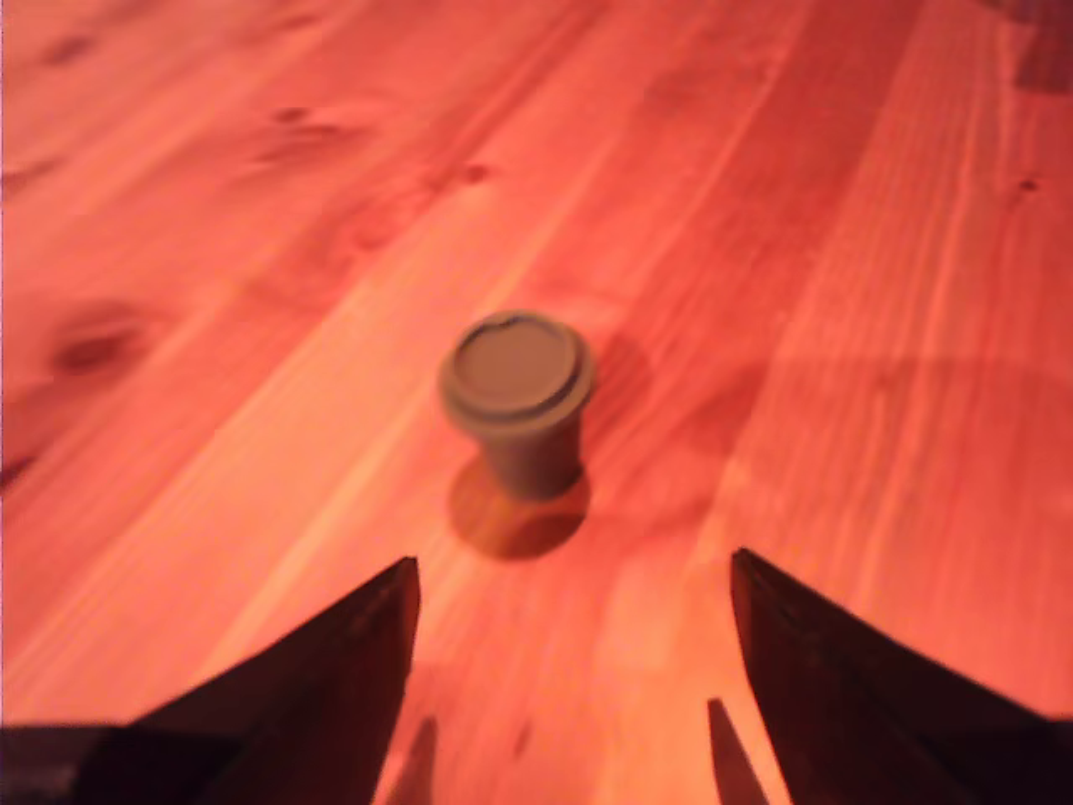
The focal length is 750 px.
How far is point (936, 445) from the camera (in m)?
0.187
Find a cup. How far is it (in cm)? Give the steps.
Location: (520, 373)
Edges: (477, 440), (591, 352)
Apparent size = √((591 − 477)² + (440 − 352)²) = 144 px
True size ≈ 3.3 cm
Distance = focal length × true size ÷ apparent size = 750 × 3.3 ÷ 144 = 17.2 cm
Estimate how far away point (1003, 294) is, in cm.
21.6
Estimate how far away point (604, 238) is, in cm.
25.6
